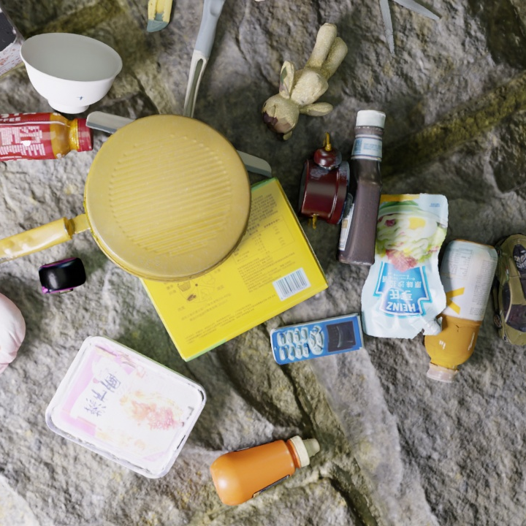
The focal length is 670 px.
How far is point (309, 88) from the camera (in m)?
0.821
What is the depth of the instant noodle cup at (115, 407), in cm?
86.3
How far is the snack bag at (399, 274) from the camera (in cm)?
88.1
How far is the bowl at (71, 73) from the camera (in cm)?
81.0
